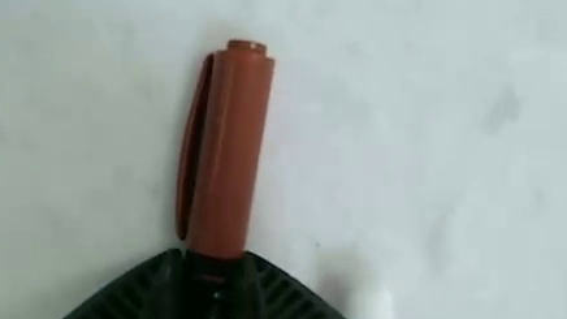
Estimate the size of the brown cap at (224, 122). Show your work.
True span ≈ 4.6 cm
Endpoints: (204, 254), (238, 41)
Apparent span = √((238 - 204)² + (254 - 41)²) = 216 px
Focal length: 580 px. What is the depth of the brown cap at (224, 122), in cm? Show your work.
Distance = focal length · true span / apparent span = 580 · 4.6 / 216 = 12.4 cm
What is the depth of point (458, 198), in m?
0.13
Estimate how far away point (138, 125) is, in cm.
13.2
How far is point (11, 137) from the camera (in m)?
0.13
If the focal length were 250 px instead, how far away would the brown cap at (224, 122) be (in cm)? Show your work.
Distance = focal length · true span / apparent span = 250 · 4.6 / 216 = 5.3 cm
